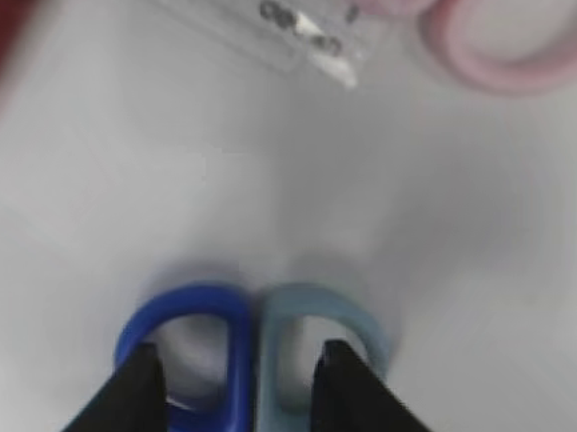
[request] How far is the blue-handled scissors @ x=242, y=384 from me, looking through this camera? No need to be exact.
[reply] approx. 13 cm
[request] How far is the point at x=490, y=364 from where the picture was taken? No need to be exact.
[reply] approx. 14 cm
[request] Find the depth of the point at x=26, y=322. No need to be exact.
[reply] approx. 13 cm
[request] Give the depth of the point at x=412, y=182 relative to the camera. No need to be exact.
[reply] approx. 12 cm
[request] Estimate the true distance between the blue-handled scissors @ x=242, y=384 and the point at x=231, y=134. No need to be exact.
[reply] approx. 5 cm
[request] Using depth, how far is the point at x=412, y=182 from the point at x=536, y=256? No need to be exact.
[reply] approx. 3 cm
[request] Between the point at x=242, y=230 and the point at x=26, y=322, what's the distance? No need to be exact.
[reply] approx. 5 cm
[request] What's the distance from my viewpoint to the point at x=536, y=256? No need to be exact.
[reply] approx. 13 cm
